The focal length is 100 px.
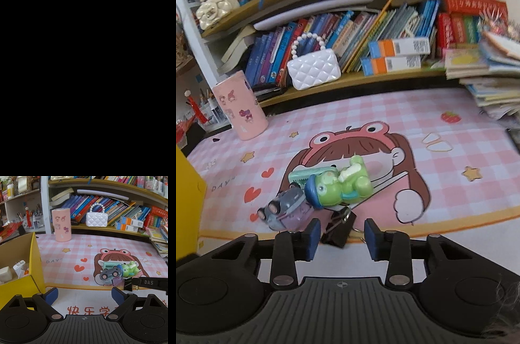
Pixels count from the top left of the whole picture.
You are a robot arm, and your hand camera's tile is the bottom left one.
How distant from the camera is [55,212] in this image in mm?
376

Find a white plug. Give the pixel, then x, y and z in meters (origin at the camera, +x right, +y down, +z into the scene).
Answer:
(19, 266), at (-0.192, 0.017, 0.242)

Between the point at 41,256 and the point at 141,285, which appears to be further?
the point at 41,256

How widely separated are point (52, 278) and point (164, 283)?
27.5cm

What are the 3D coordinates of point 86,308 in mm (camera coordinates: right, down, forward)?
(4, 113, 207)

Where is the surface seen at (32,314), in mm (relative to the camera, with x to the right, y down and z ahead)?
(-38, 40, 55)

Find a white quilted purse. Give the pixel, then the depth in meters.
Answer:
(97, 219), 0.500 meters

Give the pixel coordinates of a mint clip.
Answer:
(109, 265)

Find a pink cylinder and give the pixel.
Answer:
[62, 225]

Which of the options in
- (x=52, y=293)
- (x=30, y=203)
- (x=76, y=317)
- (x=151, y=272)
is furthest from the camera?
(x=30, y=203)

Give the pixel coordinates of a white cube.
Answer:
(4, 274)

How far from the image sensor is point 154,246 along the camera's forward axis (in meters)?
0.438

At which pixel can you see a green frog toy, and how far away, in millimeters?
(130, 270), 267 millimeters

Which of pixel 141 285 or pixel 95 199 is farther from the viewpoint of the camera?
pixel 95 199

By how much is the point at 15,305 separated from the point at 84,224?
0.558 metres

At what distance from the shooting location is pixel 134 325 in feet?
0.144

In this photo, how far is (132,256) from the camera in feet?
1.248

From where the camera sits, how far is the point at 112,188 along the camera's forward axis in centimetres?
44.9

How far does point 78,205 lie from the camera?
514mm

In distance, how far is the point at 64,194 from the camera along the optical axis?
1.490 ft

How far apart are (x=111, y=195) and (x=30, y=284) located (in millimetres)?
564

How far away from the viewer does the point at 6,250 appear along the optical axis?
25.8 cm

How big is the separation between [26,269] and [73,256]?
180mm
